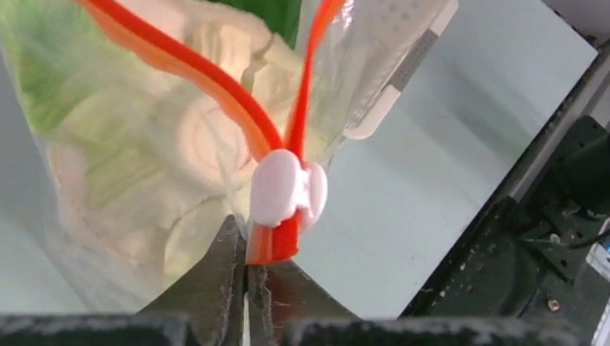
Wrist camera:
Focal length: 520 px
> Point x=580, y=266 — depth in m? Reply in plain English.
0.471 m, roughly.
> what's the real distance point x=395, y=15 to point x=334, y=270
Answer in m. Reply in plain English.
Roughly 0.216 m.
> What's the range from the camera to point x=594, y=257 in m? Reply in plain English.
0.486 m, roughly.
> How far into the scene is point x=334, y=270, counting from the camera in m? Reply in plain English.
I'd say 0.379 m.
